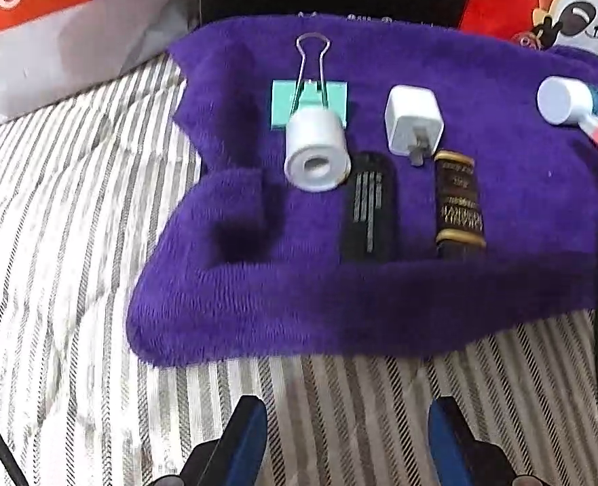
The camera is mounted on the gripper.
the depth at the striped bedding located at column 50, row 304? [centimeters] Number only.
16.3
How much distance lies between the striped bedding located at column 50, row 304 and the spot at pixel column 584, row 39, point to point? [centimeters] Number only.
43.6
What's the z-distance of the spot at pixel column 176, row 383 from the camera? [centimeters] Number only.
14.4
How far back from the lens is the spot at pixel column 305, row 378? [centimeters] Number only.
14.8
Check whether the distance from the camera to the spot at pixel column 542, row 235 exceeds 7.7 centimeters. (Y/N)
Y.
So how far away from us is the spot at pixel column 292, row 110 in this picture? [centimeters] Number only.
22.0
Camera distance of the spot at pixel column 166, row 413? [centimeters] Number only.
13.8
